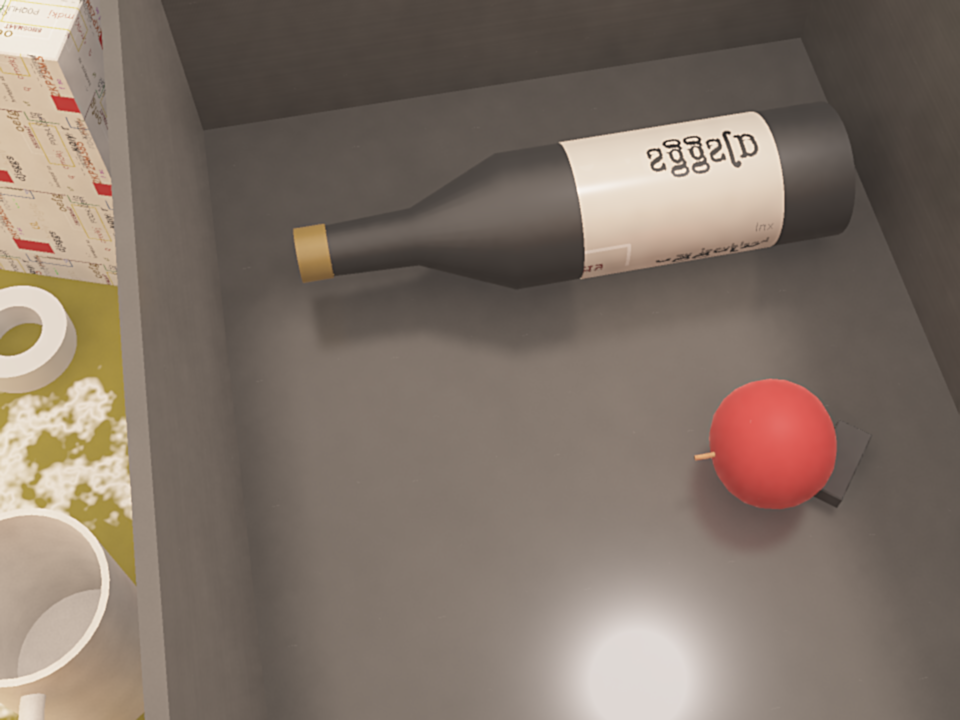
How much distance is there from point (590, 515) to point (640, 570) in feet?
0.13

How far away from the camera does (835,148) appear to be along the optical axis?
0.65m

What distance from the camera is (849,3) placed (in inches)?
27.72

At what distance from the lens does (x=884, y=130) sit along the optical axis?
68.8 cm

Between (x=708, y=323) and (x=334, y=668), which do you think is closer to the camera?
(x=334, y=668)

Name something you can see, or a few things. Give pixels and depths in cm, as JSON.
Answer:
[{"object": "block", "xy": [845, 462], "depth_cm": 63.1}]

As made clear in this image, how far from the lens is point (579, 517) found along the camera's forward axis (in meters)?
0.63

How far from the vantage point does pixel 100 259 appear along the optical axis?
67.8cm

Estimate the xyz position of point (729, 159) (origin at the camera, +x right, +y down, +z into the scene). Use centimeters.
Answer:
(13.3, -10.7, 64.6)

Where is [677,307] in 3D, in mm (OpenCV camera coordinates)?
(112, -30, 690)

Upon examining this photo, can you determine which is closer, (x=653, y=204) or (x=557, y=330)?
(x=653, y=204)

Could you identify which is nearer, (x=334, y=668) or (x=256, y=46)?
(x=334, y=668)

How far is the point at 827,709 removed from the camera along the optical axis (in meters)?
0.58

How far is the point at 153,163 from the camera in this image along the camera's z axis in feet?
1.74

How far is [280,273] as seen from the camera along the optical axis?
0.70m

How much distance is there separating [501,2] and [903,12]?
0.22 m

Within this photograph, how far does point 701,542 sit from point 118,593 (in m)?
0.29

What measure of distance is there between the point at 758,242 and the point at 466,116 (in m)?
0.20
